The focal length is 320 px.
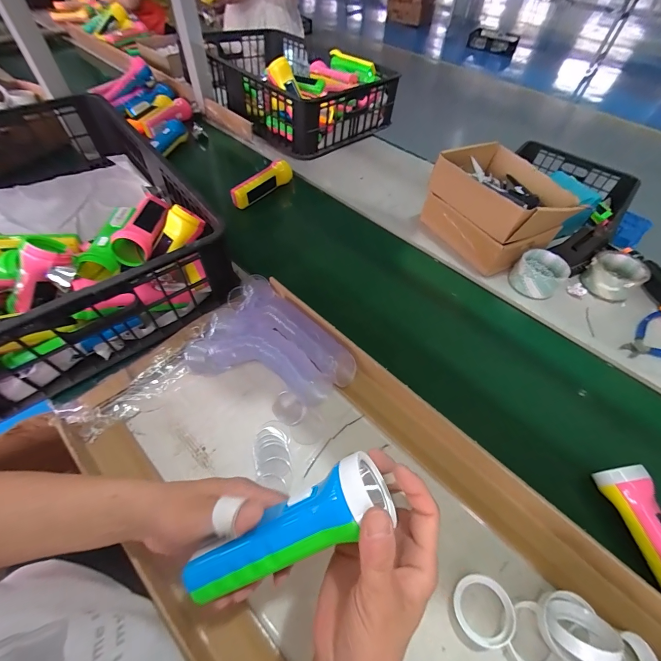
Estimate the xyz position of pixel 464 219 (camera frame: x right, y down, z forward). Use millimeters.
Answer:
(252, -209, 606)

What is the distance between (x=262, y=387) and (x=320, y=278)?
0.318 meters

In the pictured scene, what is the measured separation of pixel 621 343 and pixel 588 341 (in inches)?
1.91

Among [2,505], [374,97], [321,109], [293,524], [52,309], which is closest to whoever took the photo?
[293,524]

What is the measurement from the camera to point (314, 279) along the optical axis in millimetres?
696

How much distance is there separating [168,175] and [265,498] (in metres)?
0.532

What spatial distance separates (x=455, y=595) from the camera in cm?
32.9

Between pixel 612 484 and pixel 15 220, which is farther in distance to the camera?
pixel 15 220

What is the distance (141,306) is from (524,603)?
56.3 cm

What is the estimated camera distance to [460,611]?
0.321 m

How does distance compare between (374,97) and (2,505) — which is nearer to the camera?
(2,505)

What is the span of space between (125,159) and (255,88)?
15.59 inches

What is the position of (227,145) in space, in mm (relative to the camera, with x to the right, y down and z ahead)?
(-296, -532, 924)

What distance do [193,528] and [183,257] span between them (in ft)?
1.076

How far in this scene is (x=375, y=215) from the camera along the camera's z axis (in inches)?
28.83

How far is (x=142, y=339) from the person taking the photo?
0.490 m

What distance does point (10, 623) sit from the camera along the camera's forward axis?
0.198 meters

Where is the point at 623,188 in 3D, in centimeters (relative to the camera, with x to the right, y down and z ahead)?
(103.9, -50.2, 113.6)

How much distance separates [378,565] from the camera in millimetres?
186

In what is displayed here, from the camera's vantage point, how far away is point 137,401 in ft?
1.434

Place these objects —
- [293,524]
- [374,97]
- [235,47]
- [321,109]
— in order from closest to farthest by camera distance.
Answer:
[293,524] < [321,109] < [374,97] < [235,47]

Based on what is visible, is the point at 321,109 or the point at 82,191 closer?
the point at 82,191

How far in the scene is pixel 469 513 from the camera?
37.8 centimetres
